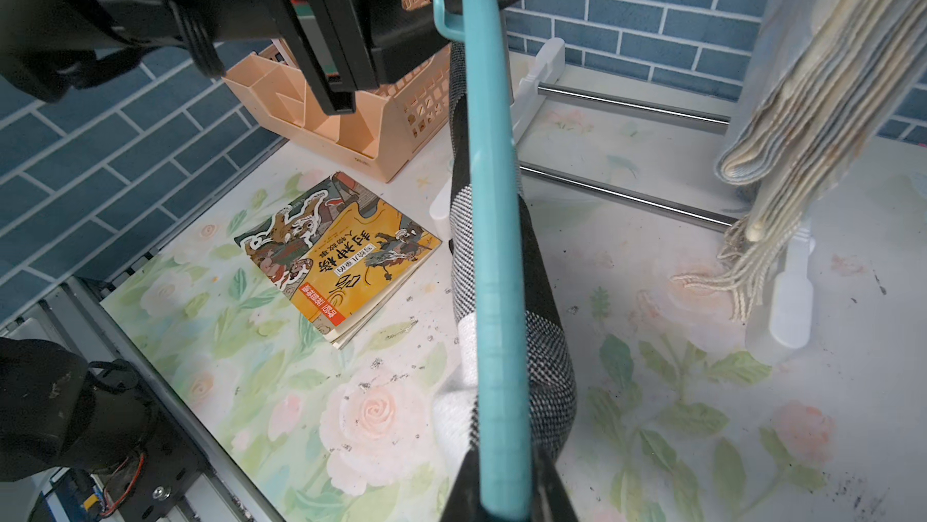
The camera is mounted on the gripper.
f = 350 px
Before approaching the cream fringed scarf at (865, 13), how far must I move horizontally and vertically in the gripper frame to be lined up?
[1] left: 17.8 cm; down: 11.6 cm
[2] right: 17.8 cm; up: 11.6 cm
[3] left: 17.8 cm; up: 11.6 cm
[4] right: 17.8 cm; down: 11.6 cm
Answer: 2
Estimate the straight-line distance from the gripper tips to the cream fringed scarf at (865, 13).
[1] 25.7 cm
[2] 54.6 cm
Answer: 1
